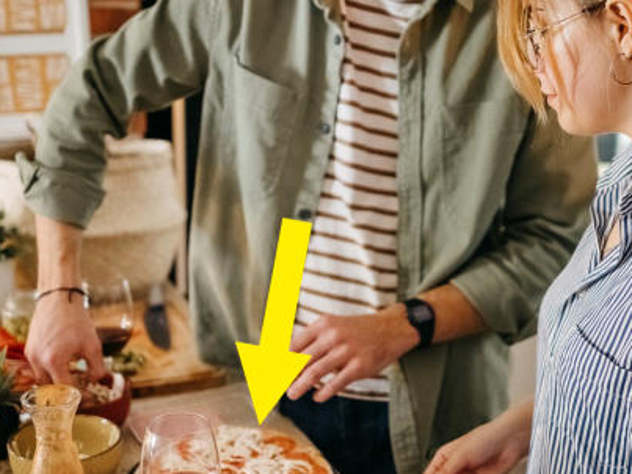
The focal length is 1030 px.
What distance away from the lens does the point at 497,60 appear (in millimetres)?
1518

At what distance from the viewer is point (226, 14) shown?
1586 millimetres

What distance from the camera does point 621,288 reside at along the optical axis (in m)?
0.97

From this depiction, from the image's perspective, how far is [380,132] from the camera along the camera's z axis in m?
1.53

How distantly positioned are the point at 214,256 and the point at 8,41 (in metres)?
0.96

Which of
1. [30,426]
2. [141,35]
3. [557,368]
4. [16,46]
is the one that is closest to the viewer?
[557,368]

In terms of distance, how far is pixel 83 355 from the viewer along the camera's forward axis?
1493mm

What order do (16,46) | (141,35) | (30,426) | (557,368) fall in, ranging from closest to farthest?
(557,368) → (30,426) → (141,35) → (16,46)

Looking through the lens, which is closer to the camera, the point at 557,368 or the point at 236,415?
the point at 557,368

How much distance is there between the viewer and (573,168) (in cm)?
154

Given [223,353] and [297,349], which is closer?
[297,349]

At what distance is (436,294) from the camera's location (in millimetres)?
1486

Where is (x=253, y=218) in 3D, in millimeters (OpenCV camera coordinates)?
(-95, -27, 1585)

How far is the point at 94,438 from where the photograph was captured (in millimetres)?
1341

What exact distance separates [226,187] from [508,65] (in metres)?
0.64

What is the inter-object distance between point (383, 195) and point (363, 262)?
0.10 m

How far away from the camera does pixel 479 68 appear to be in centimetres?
150

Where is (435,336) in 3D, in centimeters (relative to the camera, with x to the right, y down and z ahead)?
(17, 14, 147)

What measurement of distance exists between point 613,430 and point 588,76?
34 cm

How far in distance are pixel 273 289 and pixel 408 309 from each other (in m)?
0.21

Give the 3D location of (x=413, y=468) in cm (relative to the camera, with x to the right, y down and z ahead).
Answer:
(15, 35, 155)

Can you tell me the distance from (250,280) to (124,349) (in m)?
0.37
